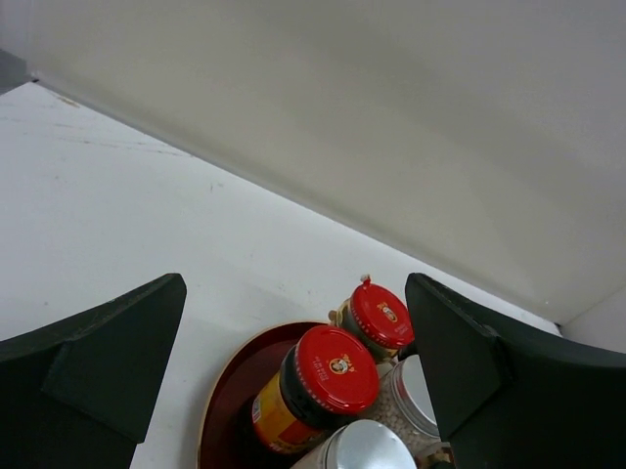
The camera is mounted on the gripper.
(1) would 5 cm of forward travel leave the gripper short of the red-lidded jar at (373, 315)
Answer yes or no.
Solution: Yes
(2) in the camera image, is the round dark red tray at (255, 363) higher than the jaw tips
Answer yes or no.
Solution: No
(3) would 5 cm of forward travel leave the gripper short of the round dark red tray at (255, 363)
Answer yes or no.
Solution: Yes
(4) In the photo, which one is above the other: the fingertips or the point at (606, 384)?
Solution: The fingertips
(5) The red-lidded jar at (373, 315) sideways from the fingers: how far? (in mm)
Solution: Right 62 mm
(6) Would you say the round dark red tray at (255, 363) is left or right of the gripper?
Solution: Left
